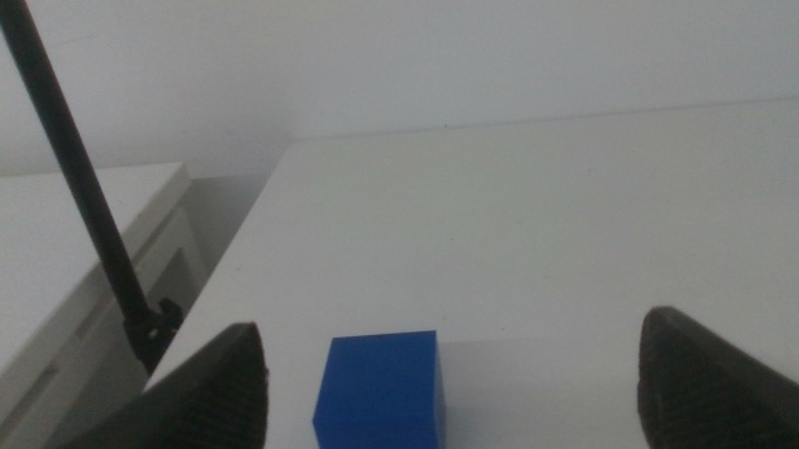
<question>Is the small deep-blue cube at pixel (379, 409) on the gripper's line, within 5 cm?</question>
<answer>no</answer>
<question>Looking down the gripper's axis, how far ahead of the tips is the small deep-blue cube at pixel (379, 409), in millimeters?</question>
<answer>112 mm</answer>
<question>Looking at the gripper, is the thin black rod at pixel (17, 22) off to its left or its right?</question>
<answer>left</answer>
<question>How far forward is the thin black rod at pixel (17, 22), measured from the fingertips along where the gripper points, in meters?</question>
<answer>0.291 m</answer>
